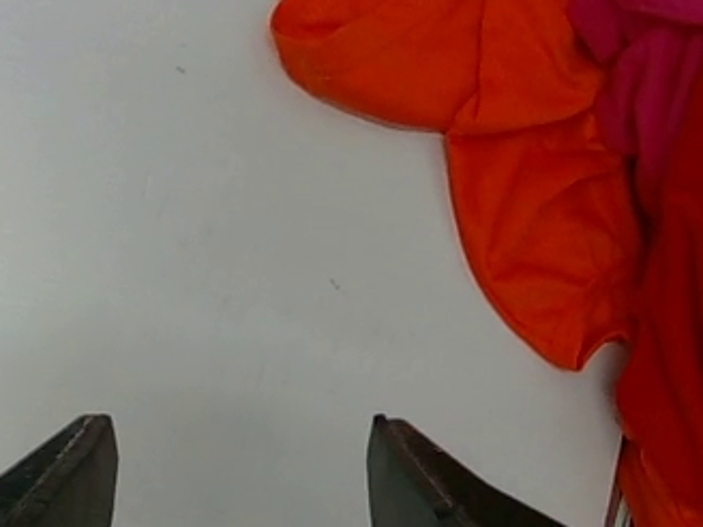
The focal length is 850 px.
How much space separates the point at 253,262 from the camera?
0.384m

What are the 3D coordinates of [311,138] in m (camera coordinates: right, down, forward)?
(-0.019, -0.058, 0.400)

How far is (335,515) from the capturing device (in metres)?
0.393

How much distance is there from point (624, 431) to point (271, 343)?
20.0cm

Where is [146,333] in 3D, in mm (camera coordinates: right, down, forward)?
(-90, 30, 362)

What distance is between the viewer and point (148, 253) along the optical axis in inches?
14.34

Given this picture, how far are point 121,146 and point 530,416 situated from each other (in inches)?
9.53

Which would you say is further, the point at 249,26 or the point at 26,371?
the point at 249,26

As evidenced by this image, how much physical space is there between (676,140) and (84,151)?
0.261m

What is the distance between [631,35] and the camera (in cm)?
41.1

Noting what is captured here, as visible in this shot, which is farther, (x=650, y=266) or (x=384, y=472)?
(x=650, y=266)

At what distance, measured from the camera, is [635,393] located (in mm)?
427

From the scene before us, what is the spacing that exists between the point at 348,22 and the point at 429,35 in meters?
0.041

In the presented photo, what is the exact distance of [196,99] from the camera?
0.378 m

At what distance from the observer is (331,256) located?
15.75 inches

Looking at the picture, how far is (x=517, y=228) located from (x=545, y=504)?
5.58 inches

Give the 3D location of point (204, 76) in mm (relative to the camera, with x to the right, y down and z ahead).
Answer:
(-67, -84, 381)

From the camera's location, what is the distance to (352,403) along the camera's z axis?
15.73 inches

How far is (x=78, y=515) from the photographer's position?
115 millimetres

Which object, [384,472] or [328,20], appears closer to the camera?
[384,472]

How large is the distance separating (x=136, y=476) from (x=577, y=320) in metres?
0.231

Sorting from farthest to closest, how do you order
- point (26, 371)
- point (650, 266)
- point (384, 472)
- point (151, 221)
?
point (650, 266) → point (151, 221) → point (26, 371) → point (384, 472)

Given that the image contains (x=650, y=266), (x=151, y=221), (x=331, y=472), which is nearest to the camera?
(x=151, y=221)
